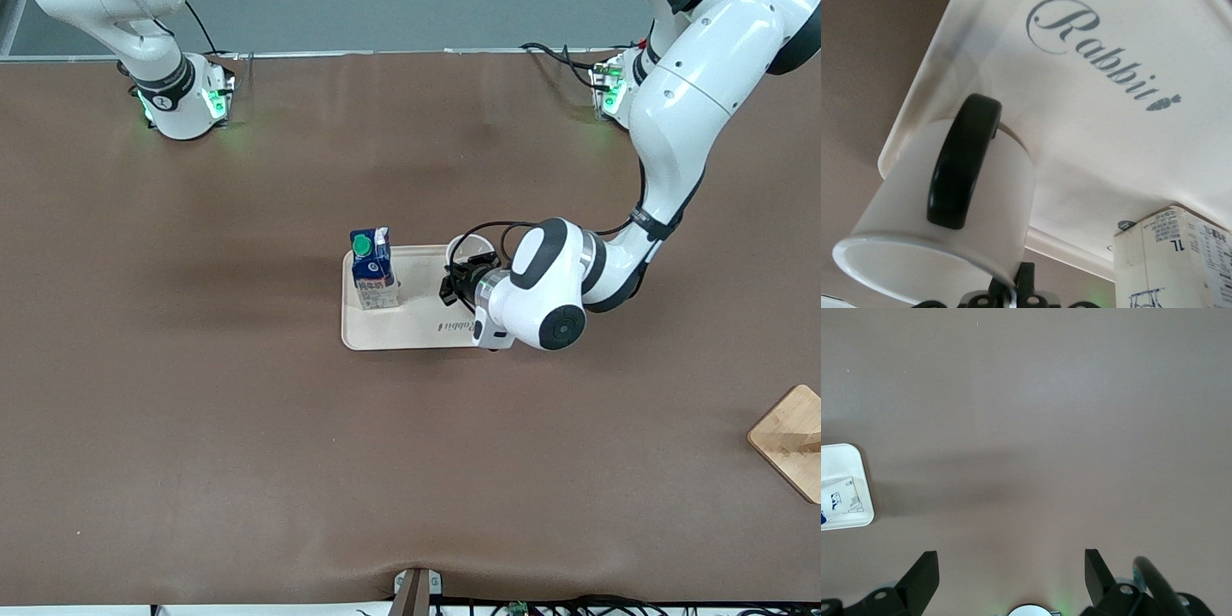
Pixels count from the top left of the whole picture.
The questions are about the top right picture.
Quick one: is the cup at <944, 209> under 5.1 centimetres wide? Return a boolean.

false

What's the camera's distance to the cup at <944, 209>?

11.3 centimetres

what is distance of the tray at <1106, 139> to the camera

17.6 centimetres

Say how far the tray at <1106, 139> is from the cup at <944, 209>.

10.8 centimetres

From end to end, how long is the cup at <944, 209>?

11.9 centimetres

